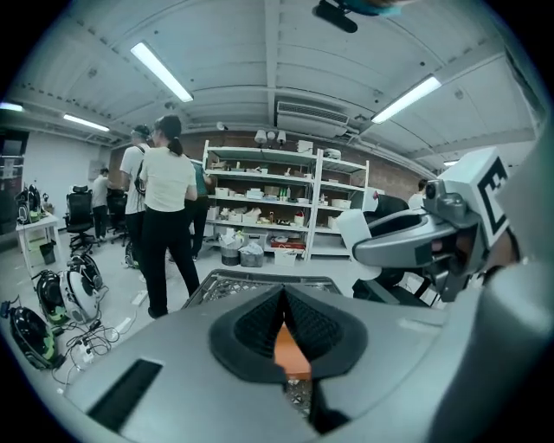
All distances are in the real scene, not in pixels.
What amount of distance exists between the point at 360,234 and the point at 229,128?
3.19 m

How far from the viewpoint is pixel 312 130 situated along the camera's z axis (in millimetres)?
2252

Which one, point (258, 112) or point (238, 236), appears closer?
point (238, 236)

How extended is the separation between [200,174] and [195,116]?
1.93 m

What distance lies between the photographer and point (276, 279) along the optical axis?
60.9 centimetres

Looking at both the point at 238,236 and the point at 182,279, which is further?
the point at 238,236

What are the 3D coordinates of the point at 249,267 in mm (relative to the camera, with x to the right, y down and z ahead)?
(-414, 729, 1833)

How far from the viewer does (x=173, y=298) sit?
1.00 meters

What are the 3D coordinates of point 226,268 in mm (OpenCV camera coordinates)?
(-748, 731, 1756)

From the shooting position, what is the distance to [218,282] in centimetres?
52.8

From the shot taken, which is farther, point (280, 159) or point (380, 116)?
point (280, 159)

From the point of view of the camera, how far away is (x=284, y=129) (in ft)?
7.76

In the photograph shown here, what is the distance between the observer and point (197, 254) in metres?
1.96

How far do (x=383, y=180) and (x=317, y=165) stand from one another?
2085 millimetres

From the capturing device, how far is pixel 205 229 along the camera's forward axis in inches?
104.00

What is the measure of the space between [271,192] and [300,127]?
1.43 m

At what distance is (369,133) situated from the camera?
2.27 m
